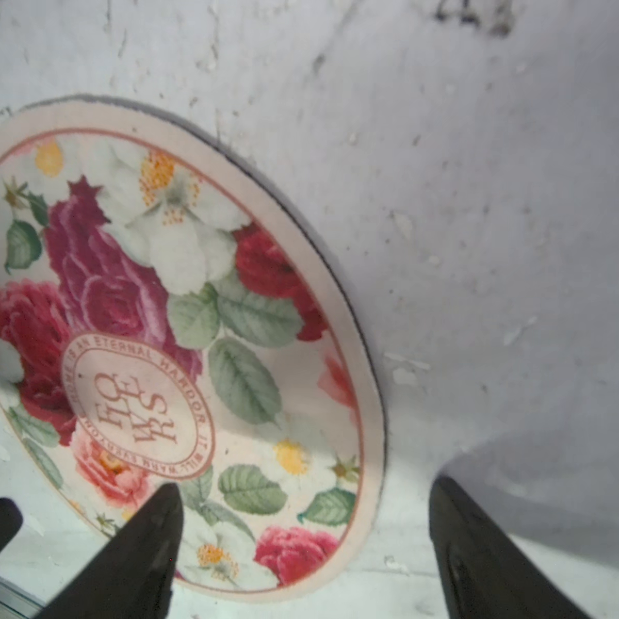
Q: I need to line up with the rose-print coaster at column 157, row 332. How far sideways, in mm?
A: left: 49 mm
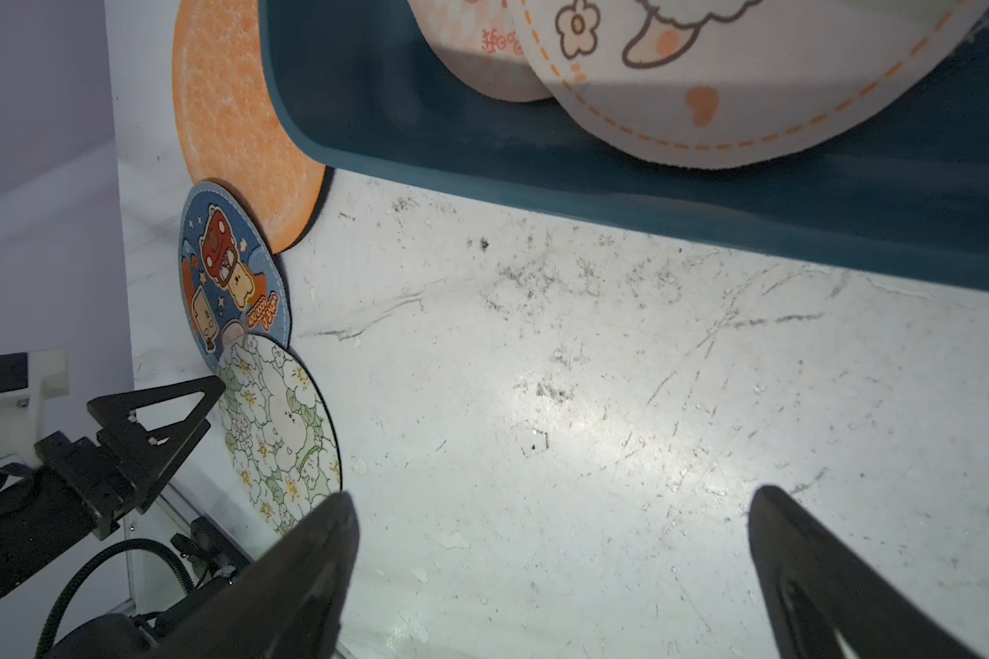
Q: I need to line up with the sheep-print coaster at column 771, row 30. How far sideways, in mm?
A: right: 78 mm
